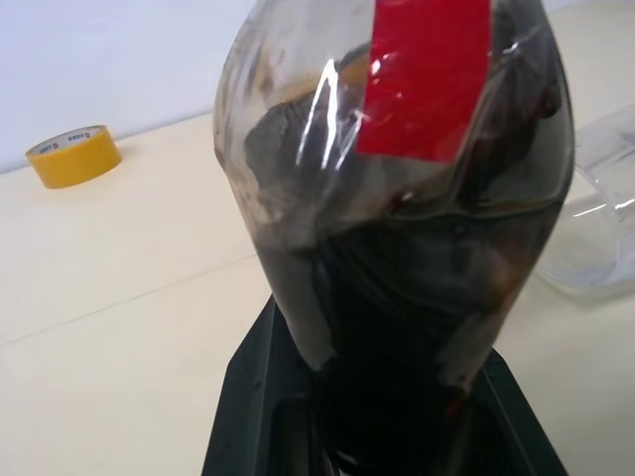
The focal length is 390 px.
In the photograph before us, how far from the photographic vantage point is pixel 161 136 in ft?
1.58

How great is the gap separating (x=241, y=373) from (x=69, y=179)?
1.365ft

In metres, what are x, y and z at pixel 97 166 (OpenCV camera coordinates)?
(-0.231, -0.077, 0.406)

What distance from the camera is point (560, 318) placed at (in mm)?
161

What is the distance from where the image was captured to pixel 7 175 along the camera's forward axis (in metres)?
0.46

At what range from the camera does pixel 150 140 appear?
1.568 feet

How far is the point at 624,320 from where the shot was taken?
0.507ft

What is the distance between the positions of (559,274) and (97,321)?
235 mm

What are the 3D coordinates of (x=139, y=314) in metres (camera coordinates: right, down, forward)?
(-0.095, 0.040, 0.208)

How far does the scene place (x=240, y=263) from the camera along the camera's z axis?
0.23 meters

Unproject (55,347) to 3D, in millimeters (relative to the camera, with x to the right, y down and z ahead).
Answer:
(-135, 56, 198)

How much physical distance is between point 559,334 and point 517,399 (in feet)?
0.36

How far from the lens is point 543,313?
16.4 cm

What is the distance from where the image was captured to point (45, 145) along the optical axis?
0.42m

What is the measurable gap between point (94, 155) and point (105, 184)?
0.04m

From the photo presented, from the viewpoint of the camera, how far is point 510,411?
6.2cm
